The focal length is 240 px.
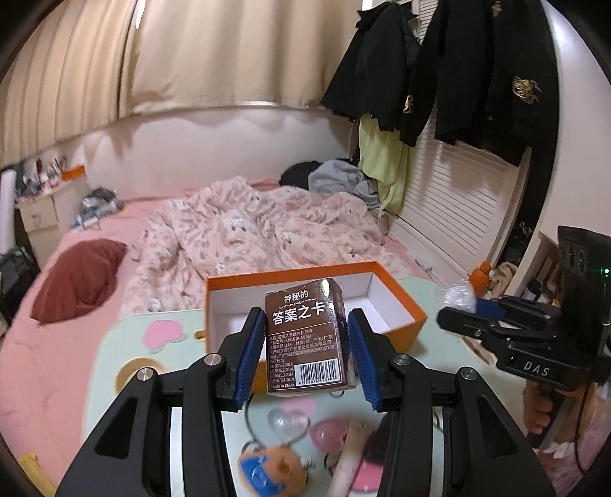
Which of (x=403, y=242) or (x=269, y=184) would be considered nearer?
(x=403, y=242)

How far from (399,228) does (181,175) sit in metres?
1.33

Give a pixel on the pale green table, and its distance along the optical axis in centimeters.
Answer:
(115, 344), 22.3 centimeters

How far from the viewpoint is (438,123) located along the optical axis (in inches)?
25.24

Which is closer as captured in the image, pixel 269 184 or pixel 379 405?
pixel 379 405

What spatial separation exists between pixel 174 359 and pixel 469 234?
95.6cm

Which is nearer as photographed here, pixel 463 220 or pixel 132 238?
pixel 463 220

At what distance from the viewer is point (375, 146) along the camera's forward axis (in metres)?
1.04

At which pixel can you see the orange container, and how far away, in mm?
(399, 295), 294 mm

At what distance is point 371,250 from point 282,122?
1017 mm

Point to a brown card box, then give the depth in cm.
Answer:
(304,340), 10.5 cm

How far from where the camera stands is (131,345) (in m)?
0.23

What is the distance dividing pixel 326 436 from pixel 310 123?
5.138 ft

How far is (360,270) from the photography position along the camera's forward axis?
0.34 metres

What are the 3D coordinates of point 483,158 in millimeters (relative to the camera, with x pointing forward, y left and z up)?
(612, -647, 350)

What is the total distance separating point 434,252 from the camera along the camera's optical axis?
0.92 m

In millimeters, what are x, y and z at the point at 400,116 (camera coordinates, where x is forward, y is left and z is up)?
(738, -372, 537)

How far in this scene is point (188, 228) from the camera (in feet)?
2.78

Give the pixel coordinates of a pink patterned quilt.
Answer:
[260, 229]

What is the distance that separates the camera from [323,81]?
117.5 centimetres

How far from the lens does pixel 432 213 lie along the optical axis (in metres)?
0.92
